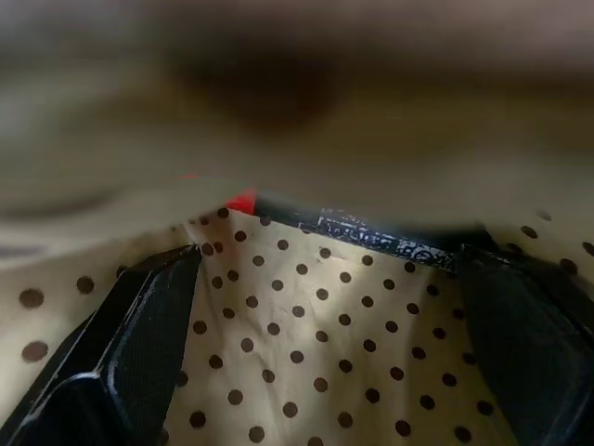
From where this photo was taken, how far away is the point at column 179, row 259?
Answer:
8.7 centimetres
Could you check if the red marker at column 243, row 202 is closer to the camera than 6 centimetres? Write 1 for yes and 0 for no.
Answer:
0
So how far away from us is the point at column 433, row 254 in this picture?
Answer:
10.5 centimetres
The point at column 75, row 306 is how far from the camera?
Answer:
8.6 centimetres
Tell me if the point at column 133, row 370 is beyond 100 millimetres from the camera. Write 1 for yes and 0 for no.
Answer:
0
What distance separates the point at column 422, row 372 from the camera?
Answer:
10.1 centimetres
